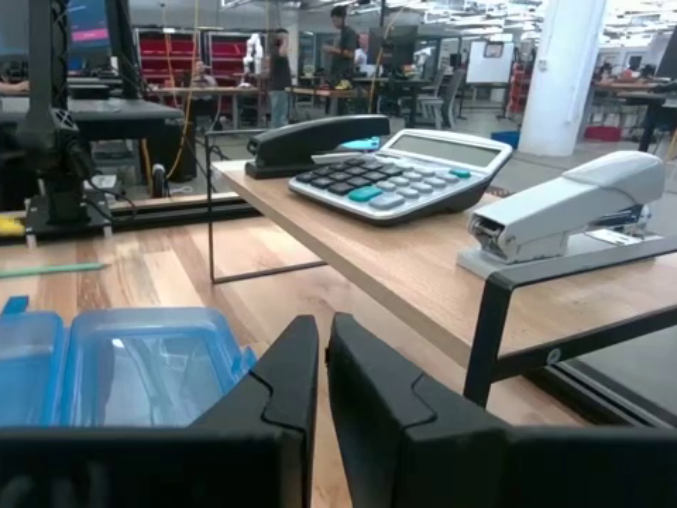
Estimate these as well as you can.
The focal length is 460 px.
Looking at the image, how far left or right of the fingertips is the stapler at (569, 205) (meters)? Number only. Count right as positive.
+0.14

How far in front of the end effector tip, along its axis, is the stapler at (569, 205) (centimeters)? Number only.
14

